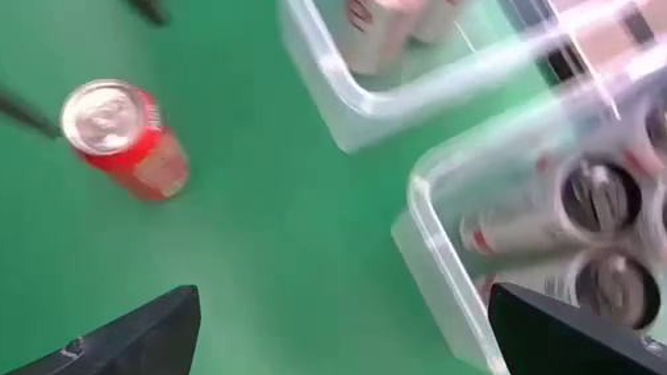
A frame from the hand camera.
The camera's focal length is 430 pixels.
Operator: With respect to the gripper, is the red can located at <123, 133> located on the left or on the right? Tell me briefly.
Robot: I'd say left.
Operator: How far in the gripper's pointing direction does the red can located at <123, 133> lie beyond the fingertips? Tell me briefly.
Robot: Around 19.5 cm to go.
